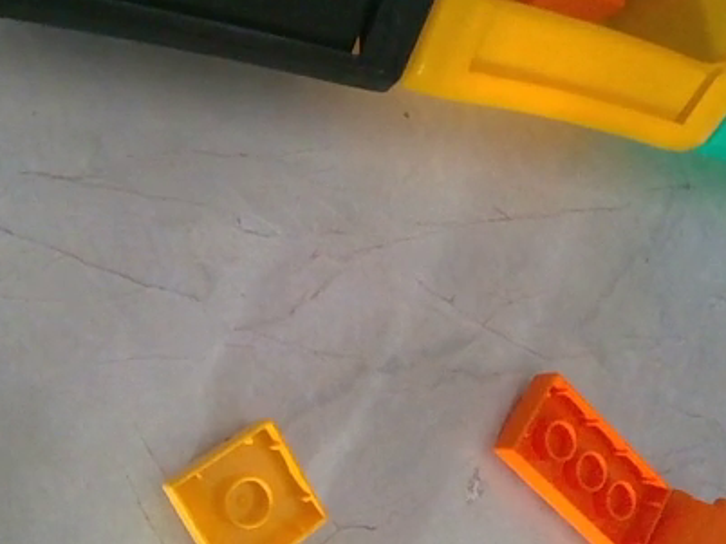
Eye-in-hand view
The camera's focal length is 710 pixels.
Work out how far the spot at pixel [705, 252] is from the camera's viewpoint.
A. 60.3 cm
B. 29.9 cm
B
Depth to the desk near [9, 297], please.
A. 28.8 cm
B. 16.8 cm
B
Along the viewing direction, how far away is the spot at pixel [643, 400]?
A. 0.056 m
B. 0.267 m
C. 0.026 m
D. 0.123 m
B
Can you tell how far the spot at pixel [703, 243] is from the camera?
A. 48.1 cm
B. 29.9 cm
B
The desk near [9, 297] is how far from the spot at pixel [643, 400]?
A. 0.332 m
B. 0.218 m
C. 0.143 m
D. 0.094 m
B
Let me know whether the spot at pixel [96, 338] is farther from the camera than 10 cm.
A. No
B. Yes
B
